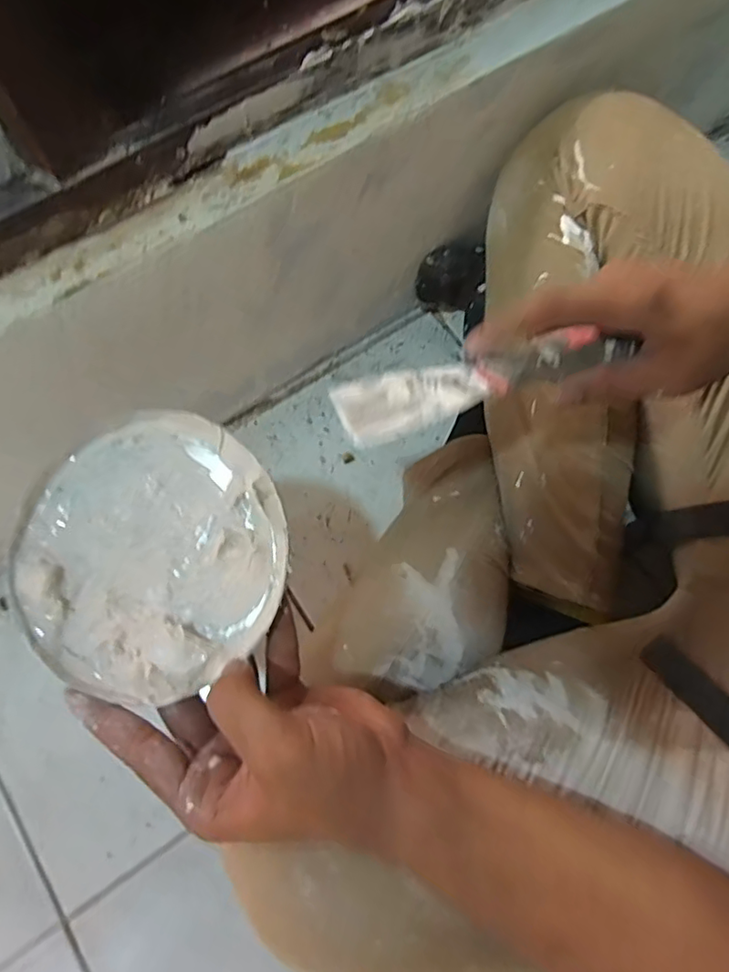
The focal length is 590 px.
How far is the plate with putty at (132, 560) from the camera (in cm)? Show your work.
Edge pixels: (149, 412), (149, 708)
Physical size across the line of sight: about 16.0 cm
Size in the image = 708 - 412 = 296 px
Depth = focal length * physical size / size in the image = 590 * 16.0 / 296 = 31.9 cm
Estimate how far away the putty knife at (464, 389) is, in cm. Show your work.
Edge pixels: (339, 420), (636, 346)
Physical size across the line of sight: about 17.3 cm
Size in the image = sqrt((636 - 339)^2 + (420 - 346)^2) = 306 px
Depth = focal length * physical size / size in the image = 590 * 17.3 / 306 = 33.4 cm
